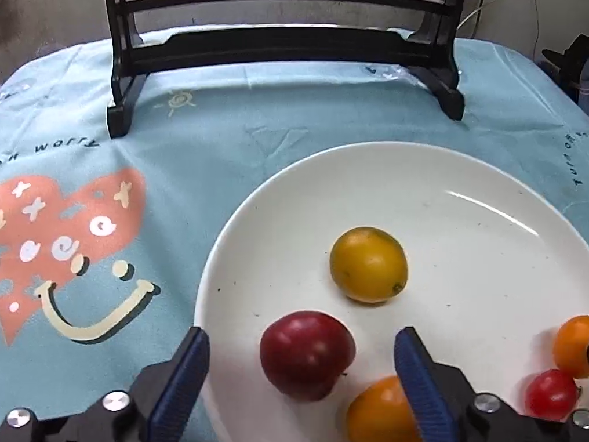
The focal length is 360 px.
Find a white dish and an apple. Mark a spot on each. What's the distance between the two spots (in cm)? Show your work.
White dish: pixel (501, 268), depth: about 21.0 cm
Apple: pixel (308, 349), depth: about 12.9 cm
Gap in the image plane: about 13.3 cm
Depth gap = 21.0 - 12.9 = 8.1 cm
Total distance = sqrt(gap in the image plane^2 + depth gap^2) = sqrt(13.3^2 + 8.1^2) = 15.6 cm
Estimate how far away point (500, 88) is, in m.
0.398
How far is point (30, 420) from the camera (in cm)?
5.8
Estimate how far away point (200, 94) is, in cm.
32.0
